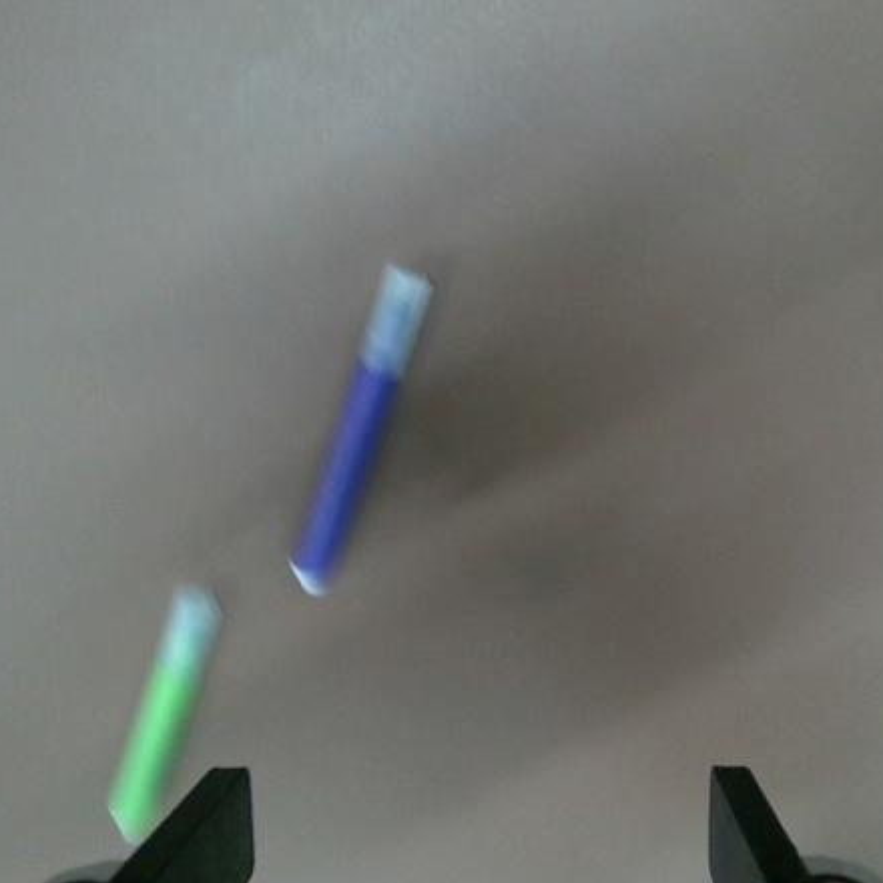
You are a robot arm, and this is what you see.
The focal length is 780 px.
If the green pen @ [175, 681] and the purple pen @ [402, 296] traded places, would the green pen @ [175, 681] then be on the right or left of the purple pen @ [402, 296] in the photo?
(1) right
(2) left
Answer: (1) right
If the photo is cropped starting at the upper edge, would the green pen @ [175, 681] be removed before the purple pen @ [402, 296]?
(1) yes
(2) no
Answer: (2) no
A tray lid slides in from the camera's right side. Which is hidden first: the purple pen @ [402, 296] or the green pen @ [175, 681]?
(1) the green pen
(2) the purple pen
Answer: (2) the purple pen
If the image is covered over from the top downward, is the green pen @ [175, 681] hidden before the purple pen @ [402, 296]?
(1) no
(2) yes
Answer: (1) no
